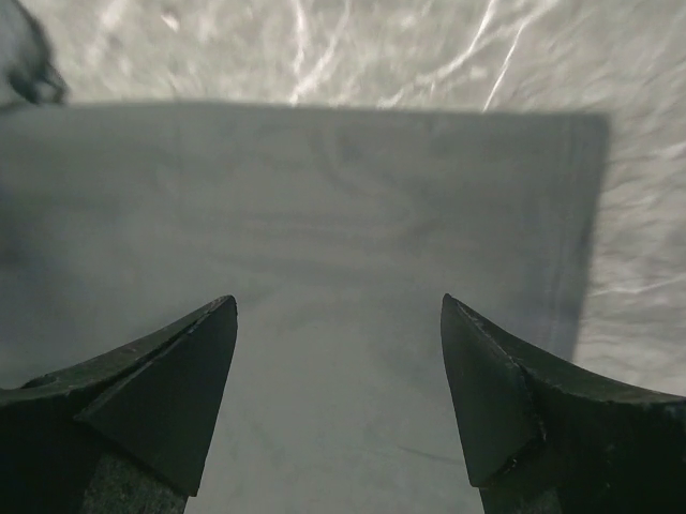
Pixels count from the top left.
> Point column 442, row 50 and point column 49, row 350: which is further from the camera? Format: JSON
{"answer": "point column 49, row 350"}
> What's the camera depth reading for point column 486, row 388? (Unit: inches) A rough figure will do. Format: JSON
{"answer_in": 4}
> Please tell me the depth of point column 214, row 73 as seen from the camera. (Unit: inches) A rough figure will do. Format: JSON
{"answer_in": 11}
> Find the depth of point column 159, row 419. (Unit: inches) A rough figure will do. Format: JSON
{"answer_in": 4}
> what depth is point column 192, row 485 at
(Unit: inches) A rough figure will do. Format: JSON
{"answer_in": 4}
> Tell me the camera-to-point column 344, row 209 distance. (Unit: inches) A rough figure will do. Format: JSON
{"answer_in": 10}
